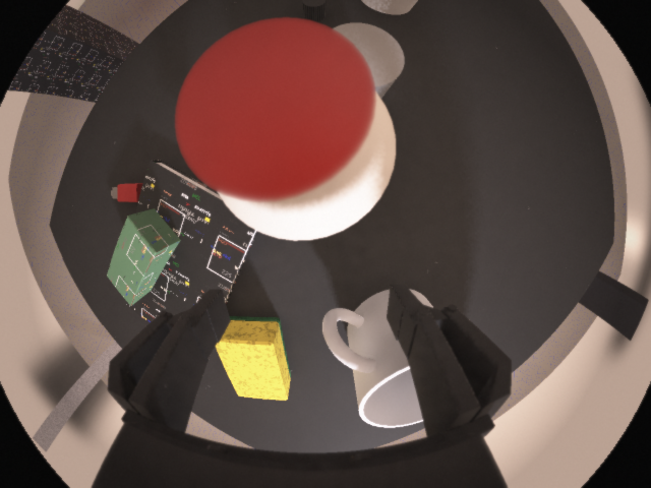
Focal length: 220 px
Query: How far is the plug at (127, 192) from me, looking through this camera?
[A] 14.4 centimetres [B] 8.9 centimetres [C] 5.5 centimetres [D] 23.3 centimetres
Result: A
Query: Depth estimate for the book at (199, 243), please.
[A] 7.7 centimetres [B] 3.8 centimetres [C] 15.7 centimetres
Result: C
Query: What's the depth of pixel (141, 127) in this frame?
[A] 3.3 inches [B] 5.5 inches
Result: B
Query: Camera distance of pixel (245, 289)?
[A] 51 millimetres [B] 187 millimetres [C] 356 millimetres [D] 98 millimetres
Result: B
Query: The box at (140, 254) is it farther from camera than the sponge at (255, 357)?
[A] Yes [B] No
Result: B
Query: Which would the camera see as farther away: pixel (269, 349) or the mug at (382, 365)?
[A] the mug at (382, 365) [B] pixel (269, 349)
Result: B
